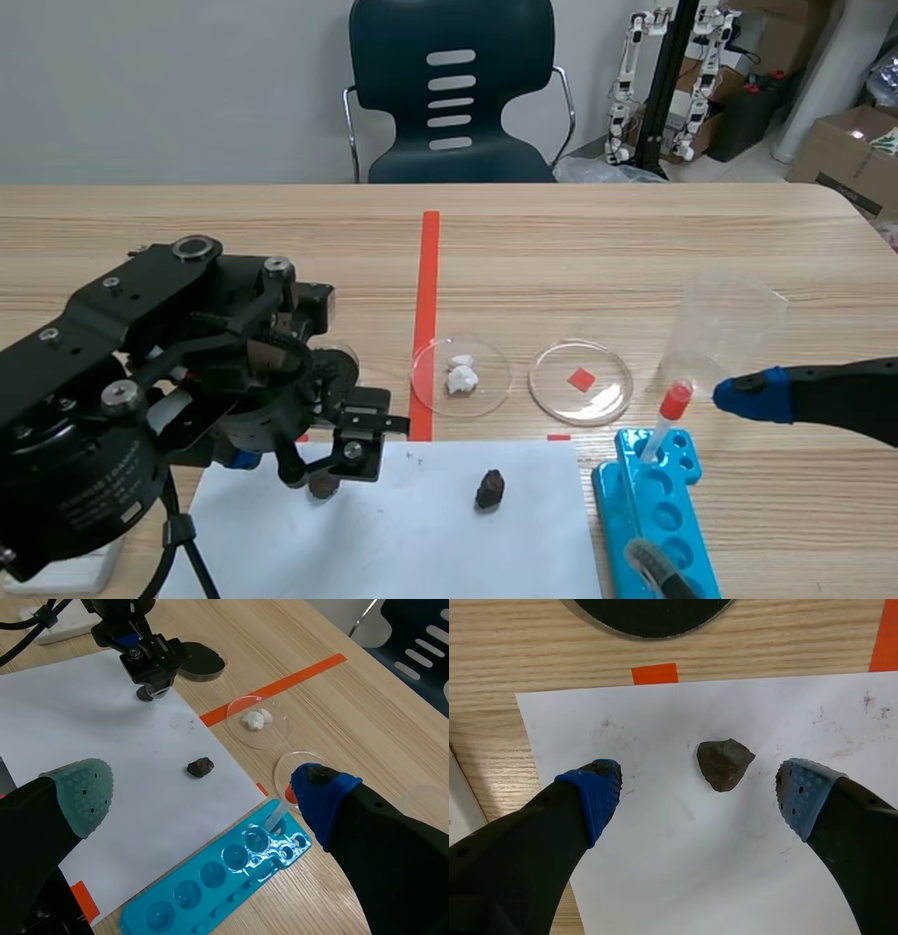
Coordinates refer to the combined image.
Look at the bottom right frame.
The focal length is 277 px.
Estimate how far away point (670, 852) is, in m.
0.17
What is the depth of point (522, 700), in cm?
13.1
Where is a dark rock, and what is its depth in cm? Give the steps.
Position in the image: (724, 763)
Endpoints: (698, 747), (742, 777)
Size in the image = √((742 − 698)² + (777 − 747)²) = 53 px
Real size ≈ 2.5 cm
Depth = focal length × real size / size in the image = 277 × 2.5 / 53 = 13.1 cm
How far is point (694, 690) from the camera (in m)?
0.12
